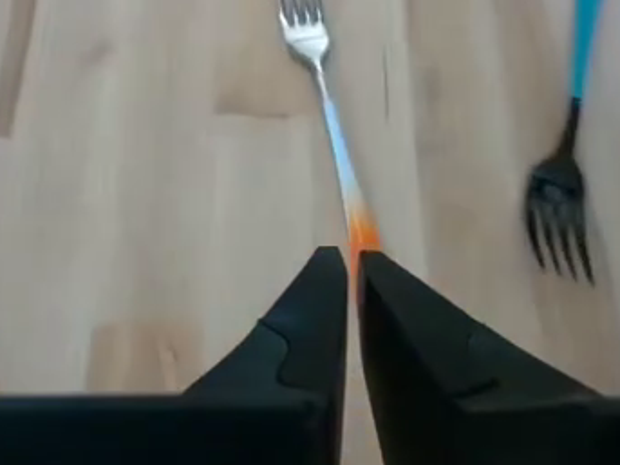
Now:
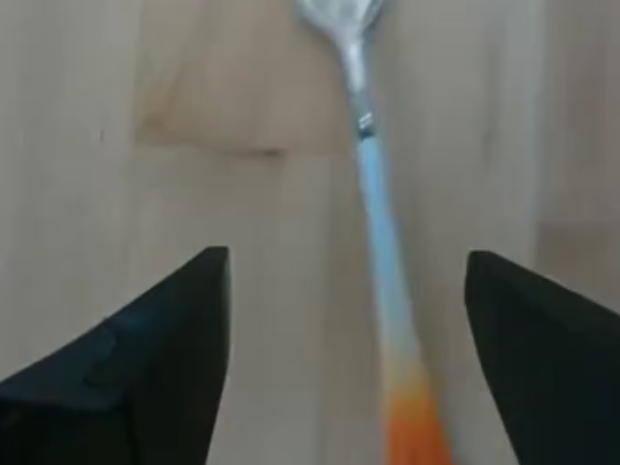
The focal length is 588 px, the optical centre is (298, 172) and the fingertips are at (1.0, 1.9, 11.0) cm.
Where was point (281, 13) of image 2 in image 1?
[282, 52]
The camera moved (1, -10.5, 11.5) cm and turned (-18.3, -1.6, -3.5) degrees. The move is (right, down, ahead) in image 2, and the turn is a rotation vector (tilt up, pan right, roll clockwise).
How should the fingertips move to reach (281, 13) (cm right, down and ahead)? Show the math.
Same point in image 1: (282, 52)
Lens distortion: small
With the camera's turn undone = (282, 52) rotated by (18.3, 1.6, 3.5) degrees = (312, -165)
Parallax in y = -165 - 13 = -178 px
Pixels from centre = -165 - 172 = -337 px
Depth = (focal length × move down - pixels from centre × move ahead) / parallax = (588 × (-10.5) - (-337) × 11.5) / (-178) = (-6174 - (-3875.5)) / (-178) = -2298.5 / (-178) = 12.9 cm
Right of the camera = (x - centre x) × depth / focal length = (281 - 298) × 12.9 / 588 = -0.4 cm
Down from the camera = (y - centre y) × depth / focal length = (13 - 172) × 12.9 / 588 = -3.5 cm
Offset = (right, down, depth) - fingertips = (-0.4, -3.5, 12.9) - (1.0, 1.9, 11.0) = (-1.4, -5.4, 1.9) cm
If I closed now, would that point be between the fingertips? no
